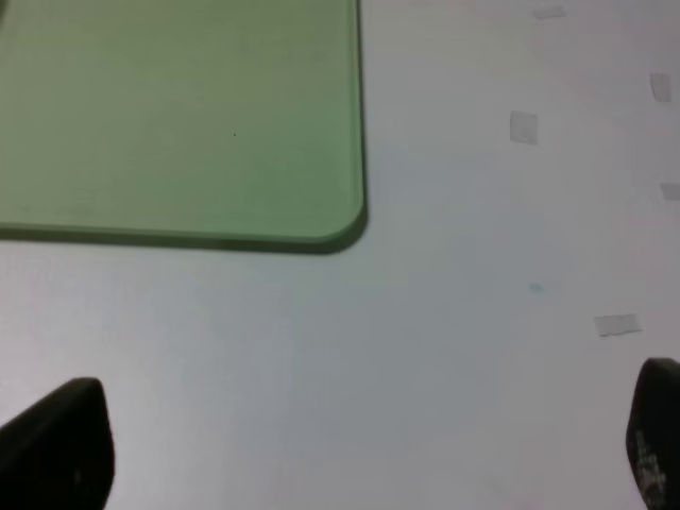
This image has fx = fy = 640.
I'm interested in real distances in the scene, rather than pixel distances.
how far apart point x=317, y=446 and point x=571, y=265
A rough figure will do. Looks like 198 millimetres.
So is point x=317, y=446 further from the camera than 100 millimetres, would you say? Yes
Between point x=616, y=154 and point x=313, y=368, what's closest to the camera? It looks like point x=313, y=368 is nearer.
